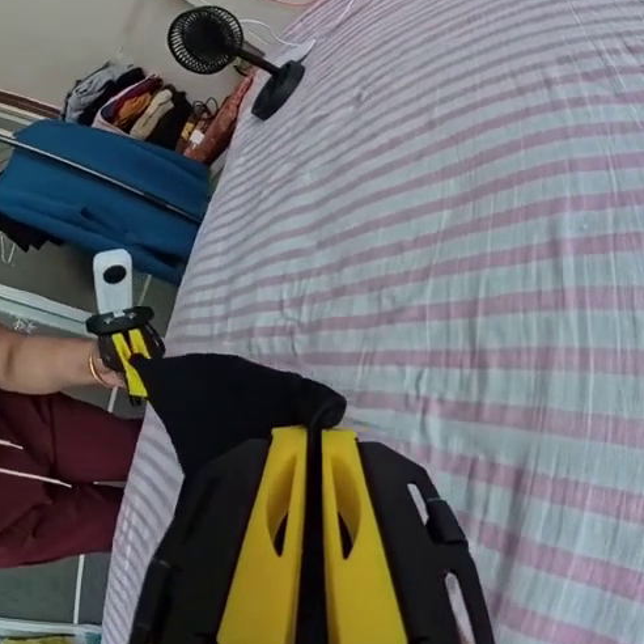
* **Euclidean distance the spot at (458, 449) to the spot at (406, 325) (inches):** 6
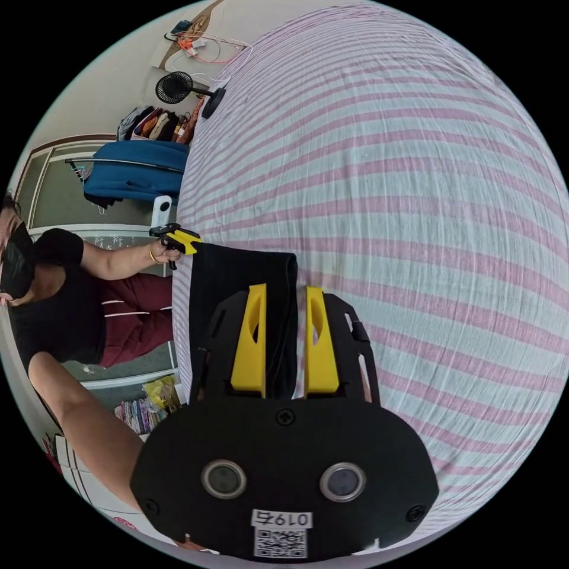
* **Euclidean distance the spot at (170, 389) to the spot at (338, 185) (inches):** 100
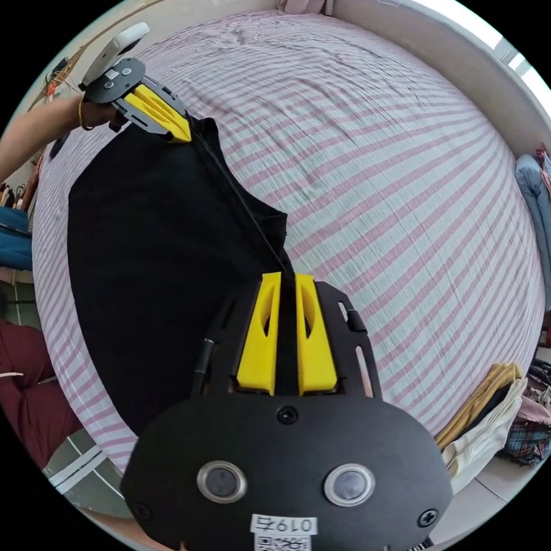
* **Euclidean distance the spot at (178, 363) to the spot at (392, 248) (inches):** 14
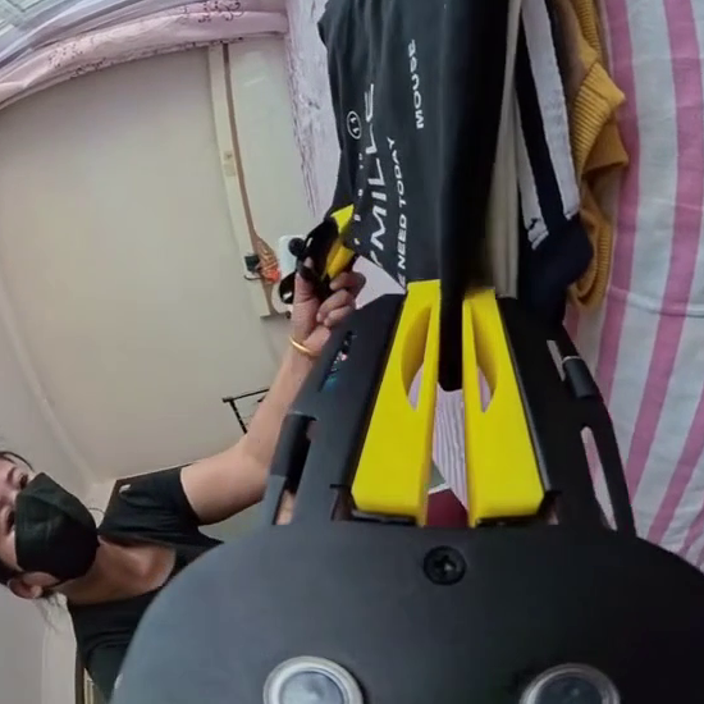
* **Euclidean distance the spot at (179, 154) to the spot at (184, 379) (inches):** 62
